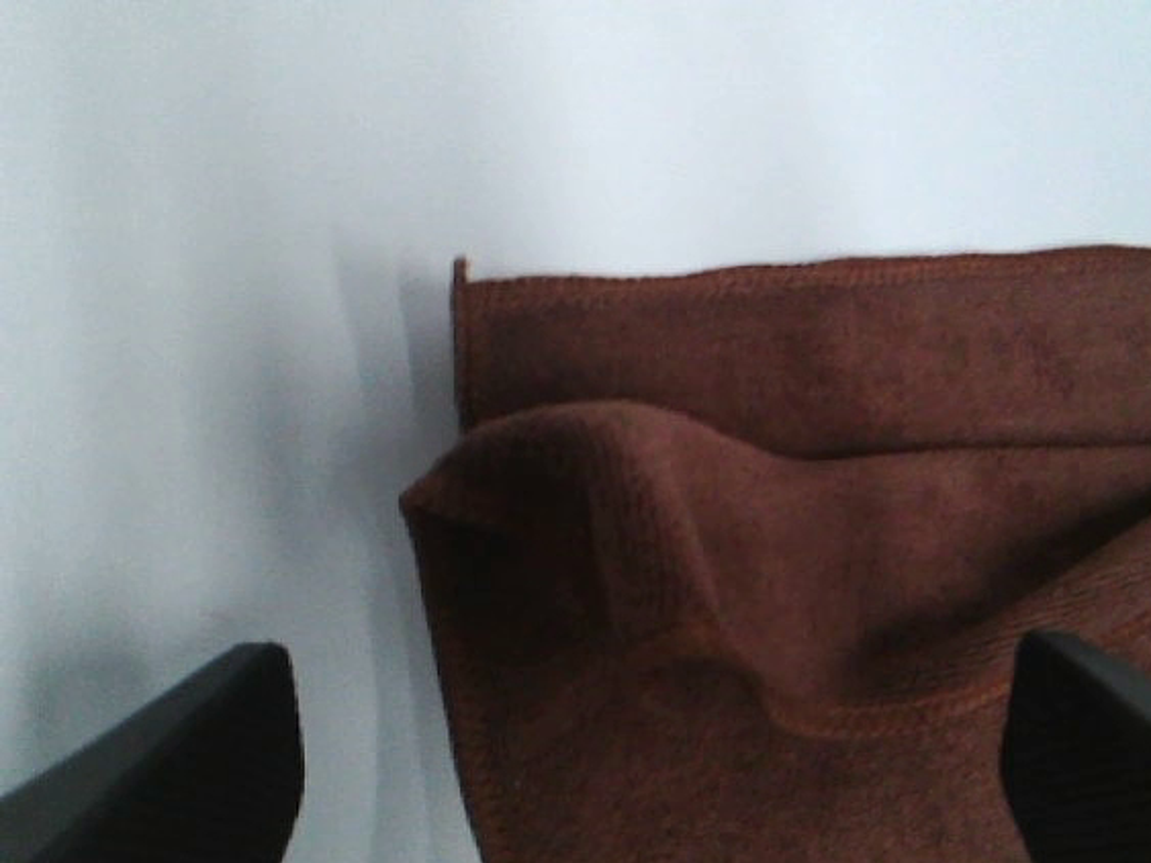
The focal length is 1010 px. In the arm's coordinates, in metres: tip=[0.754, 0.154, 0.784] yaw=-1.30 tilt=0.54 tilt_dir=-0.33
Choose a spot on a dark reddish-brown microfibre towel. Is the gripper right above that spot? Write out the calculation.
Dark reddish-brown microfibre towel: at (818, 677)
Going straight down, the gripper lands at: (542, 656)
Offset right in the image: about 0.049 m
Offset up in the image: about -0.005 m
Image right, in the arm's axes = (cos(yaw), sin(yaw)) = (cos(-1.30), sin(-1.30)) = (0.267, -0.964)
Image up, in the arm's axes = (-sin(yaw), cos(yaw)) = (0.964, 0.267)
Move = offset right * image right + offset up * image up = 0.049 * (0.267, -0.964) + (-0.005) * (0.964, 0.267) = (0.008, -0.049) m
Goal = tip + move = (0.754, 0.154) + (0.008, -0.049) = (0.762, 0.105) m
Distance to move = sqrt(0.008^2 + (-0.049)^2) = 0.050 m
Lined up (within 0.02 m)? 0.050 >= 0.02, so no
